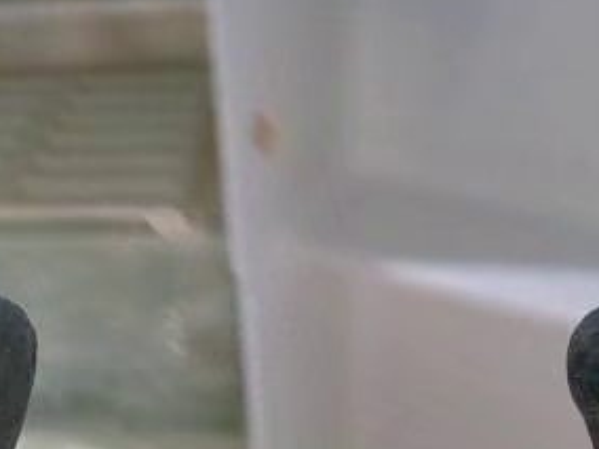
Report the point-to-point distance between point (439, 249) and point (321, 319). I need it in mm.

60 mm

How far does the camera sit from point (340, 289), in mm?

339 mm

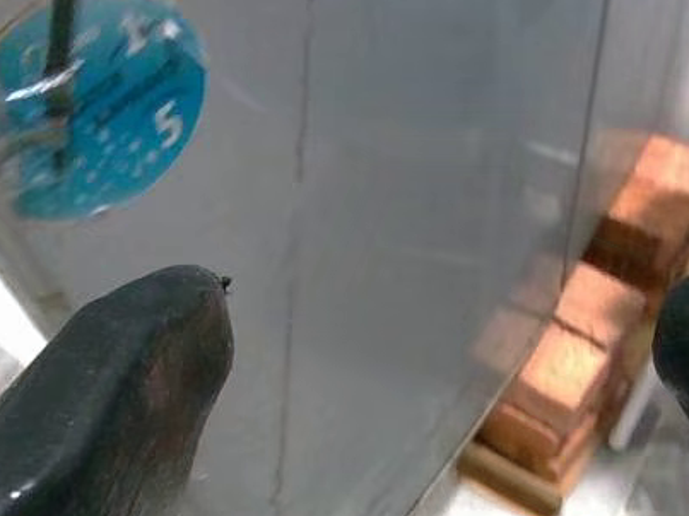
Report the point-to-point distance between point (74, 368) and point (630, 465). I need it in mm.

885 mm

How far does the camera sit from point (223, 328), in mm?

100 mm

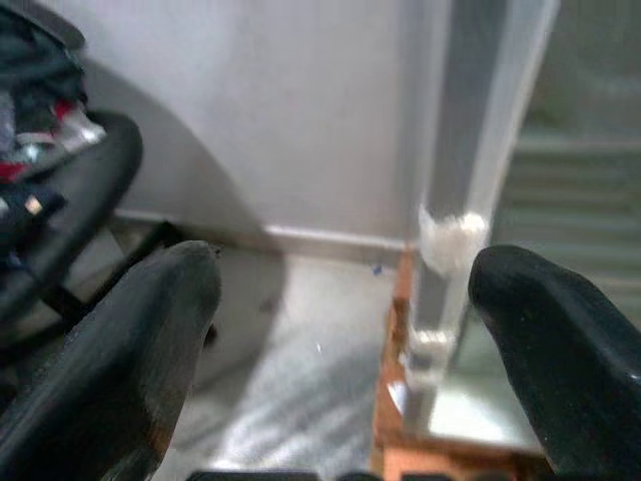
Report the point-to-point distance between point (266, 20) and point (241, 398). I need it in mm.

685 mm

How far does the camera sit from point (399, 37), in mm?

571 mm

